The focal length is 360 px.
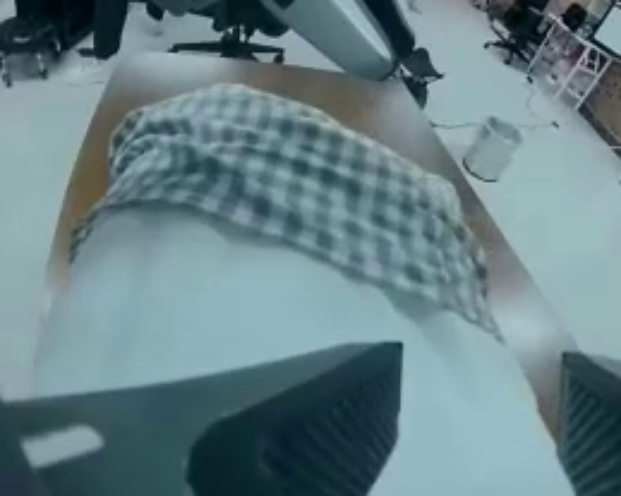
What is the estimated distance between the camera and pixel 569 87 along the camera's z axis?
2.793 m

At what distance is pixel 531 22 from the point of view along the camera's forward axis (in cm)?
289.9

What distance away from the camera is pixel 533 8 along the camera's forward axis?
284.0 centimetres

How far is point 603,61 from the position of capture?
8.035 ft

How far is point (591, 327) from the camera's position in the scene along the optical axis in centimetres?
132.0

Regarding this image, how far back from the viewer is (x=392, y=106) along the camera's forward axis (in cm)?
71.6

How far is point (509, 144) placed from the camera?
67.09 inches
